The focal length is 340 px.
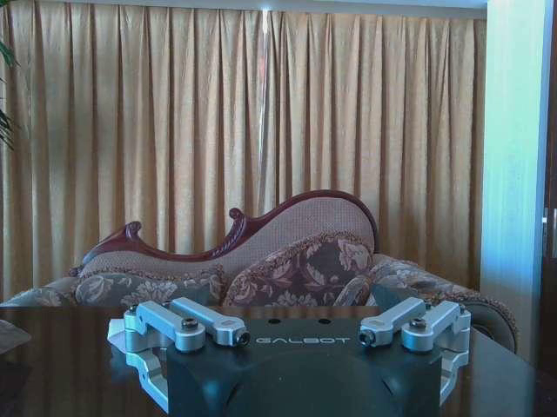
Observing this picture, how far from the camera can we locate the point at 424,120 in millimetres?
2508

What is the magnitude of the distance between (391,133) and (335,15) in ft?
3.110

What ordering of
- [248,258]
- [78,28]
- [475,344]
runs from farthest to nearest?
[78,28], [248,258], [475,344]

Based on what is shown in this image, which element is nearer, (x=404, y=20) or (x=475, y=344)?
(x=475, y=344)

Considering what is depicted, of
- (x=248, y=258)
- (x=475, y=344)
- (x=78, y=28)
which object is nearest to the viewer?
(x=475, y=344)

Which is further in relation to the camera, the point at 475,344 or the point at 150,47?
the point at 150,47

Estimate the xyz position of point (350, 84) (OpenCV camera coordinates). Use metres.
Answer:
(0.548, -0.918, 2.482)

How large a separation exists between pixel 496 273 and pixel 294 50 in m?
1.968

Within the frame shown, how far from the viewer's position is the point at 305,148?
248.6cm

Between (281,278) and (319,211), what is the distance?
0.464 m

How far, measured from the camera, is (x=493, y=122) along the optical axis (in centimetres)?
203.5

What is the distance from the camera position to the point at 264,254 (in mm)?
1827

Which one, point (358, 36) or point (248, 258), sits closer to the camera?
point (248, 258)

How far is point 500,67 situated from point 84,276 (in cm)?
254.2

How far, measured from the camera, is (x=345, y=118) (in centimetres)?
249.0

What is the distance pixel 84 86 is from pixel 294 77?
1.464m

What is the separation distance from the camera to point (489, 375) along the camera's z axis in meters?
0.467

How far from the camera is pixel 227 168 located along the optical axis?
2.414 metres

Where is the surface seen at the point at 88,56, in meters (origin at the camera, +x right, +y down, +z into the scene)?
(-1.290, -1.061, 2.334)

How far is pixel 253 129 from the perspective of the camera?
7.920 feet

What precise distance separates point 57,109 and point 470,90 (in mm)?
2961

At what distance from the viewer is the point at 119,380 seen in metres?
0.437

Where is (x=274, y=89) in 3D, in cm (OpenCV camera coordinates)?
(-0.4, -86.5, 242.6)
